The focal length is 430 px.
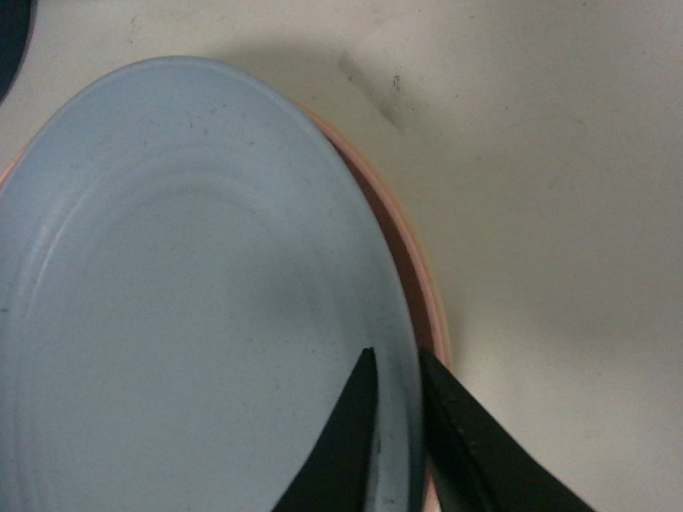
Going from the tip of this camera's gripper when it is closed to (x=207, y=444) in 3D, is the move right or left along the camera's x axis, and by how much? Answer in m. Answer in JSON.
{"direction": "left", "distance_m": 0.052}

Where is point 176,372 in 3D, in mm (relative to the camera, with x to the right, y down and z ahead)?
(-58, 39, 149)

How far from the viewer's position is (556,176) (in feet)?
0.450

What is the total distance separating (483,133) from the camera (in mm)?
148

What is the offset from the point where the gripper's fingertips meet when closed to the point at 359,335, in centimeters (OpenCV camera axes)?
(-0.3, -0.2, 1.6)

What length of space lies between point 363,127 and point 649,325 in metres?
0.118

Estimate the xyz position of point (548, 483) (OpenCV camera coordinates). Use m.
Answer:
(0.029, 0.032, 0.060)

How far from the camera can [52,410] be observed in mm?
177

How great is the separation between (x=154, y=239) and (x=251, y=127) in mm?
62

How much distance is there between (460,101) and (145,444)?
16.8 centimetres

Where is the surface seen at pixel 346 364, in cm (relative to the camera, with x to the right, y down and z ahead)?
(0.1, 2.9, 12.0)

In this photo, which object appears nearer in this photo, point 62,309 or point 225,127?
point 225,127

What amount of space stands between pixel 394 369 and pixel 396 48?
0.421 ft

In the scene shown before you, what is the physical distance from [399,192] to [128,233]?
4.24 inches

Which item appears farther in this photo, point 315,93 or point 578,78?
point 315,93

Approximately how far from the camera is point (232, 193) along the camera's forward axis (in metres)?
0.146

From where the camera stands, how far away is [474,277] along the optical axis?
147mm

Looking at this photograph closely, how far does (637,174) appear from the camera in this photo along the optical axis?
0.129m

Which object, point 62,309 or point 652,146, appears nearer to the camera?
point 652,146

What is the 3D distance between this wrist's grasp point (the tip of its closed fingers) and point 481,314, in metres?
0.061

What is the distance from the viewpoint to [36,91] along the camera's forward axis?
24.1 centimetres

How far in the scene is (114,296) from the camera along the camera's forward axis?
6.62 inches

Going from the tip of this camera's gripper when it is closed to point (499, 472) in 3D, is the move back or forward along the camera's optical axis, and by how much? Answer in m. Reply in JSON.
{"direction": "back", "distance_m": 0.038}

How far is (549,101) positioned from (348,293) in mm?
92

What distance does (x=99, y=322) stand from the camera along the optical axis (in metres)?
0.170
